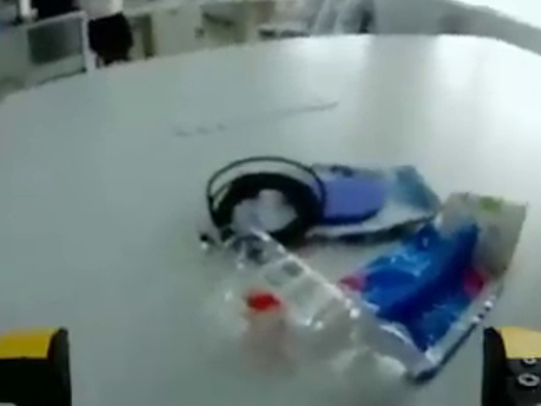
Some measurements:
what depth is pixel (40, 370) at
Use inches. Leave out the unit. 2.8
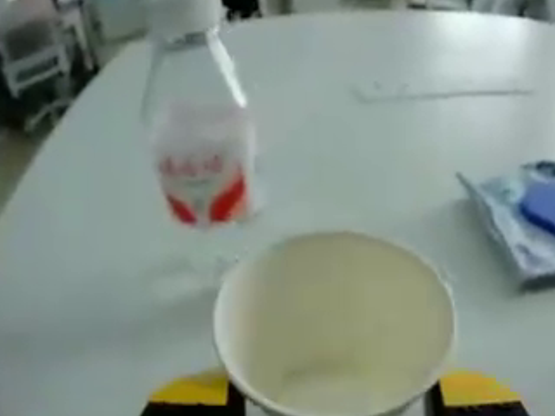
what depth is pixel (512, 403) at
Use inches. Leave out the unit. 2.7
